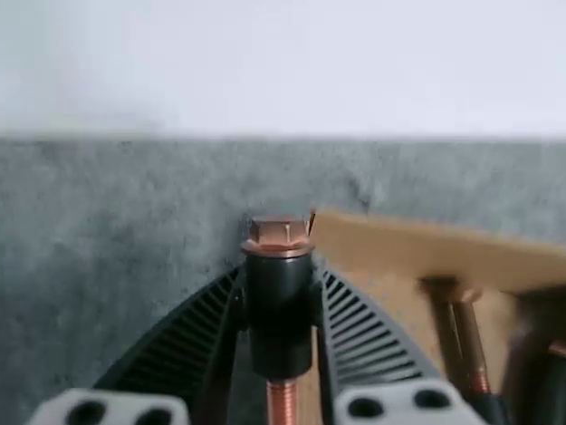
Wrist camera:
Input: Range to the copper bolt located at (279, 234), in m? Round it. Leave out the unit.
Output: 0.12
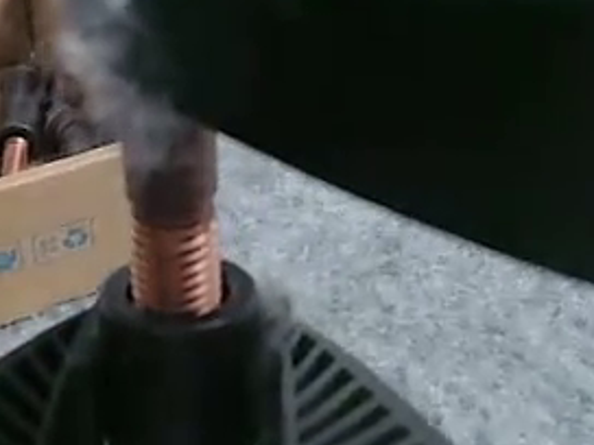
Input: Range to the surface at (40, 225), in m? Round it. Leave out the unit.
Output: 0.29
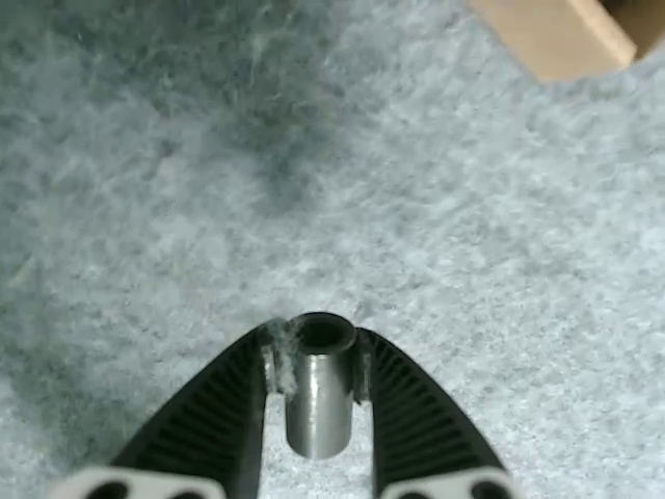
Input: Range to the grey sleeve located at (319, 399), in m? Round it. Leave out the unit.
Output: 0.12
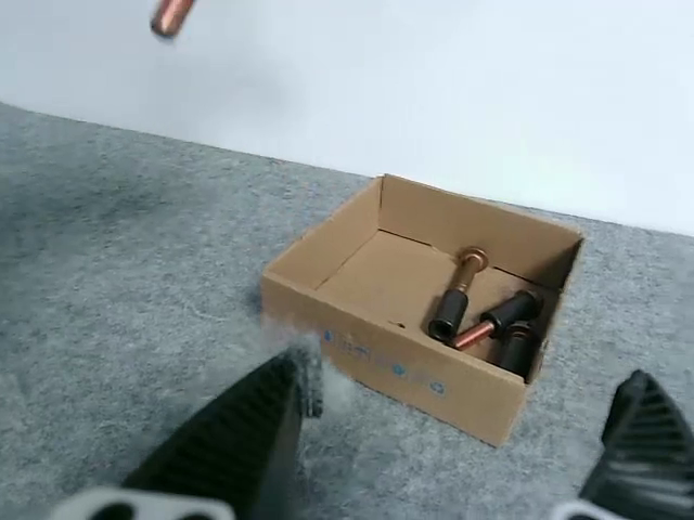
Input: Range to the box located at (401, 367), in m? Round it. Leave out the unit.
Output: 0.26
